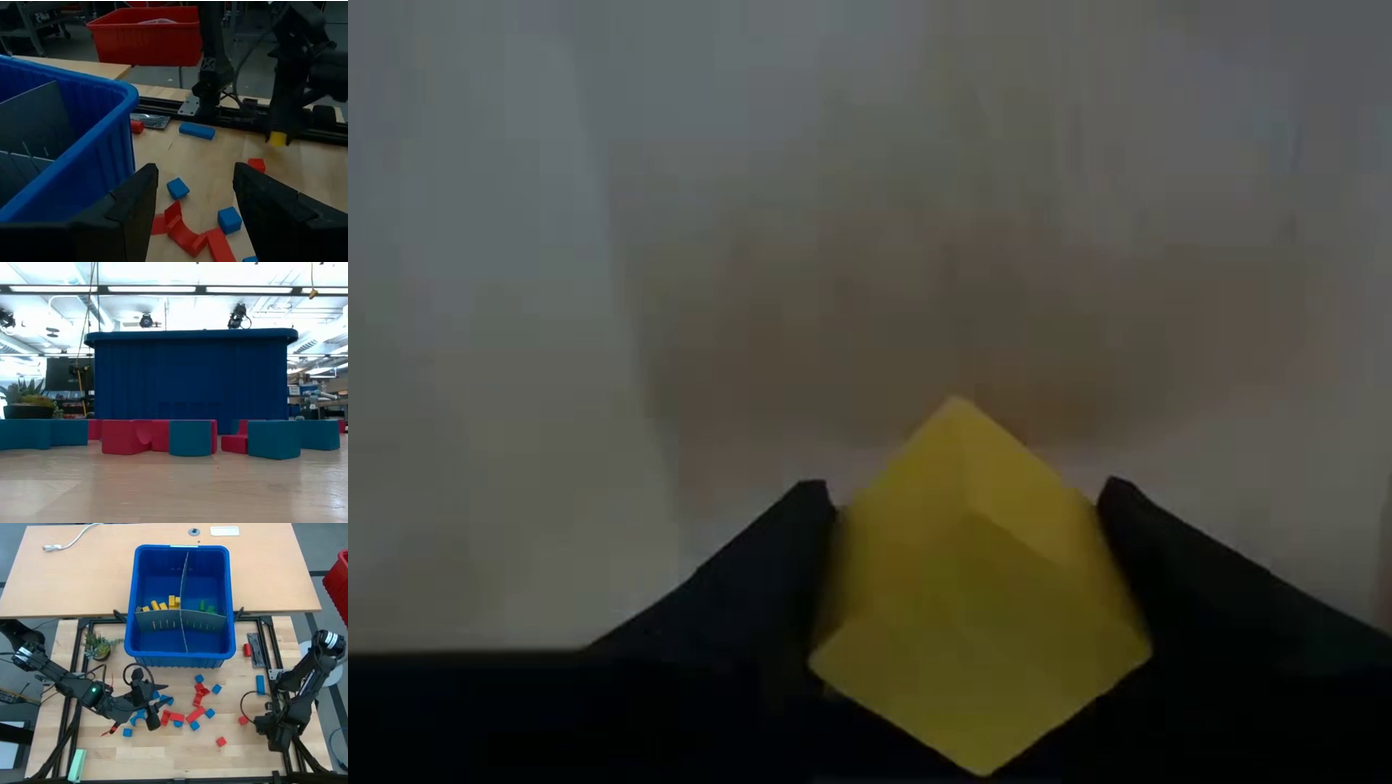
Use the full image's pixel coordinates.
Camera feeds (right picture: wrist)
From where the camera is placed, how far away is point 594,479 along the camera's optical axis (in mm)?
132

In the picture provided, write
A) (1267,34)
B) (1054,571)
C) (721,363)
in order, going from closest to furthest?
(1054,571)
(1267,34)
(721,363)

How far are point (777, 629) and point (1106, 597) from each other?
0.038 meters

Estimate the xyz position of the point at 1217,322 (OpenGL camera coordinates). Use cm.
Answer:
(5.6, 1.1, -11.1)

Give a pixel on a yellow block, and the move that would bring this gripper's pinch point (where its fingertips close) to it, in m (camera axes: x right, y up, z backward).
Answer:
[975, 571], offset (-0.002, -0.001, 0.030)

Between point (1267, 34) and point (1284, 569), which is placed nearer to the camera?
point (1267, 34)

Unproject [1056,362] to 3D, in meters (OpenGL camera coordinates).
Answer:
(0.031, 0.005, -0.116)

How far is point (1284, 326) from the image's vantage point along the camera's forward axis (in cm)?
11.0

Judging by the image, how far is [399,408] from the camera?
13.1 cm

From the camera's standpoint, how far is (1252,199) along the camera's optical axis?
105mm

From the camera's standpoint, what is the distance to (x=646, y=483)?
0.431 feet

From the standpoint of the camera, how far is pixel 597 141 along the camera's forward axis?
0.112m

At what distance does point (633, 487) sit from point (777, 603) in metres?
0.072

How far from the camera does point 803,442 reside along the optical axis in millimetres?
126

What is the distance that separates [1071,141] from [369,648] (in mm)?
170

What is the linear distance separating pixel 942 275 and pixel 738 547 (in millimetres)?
56

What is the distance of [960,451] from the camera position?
8.9 centimetres

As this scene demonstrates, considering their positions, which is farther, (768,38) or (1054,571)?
(768,38)
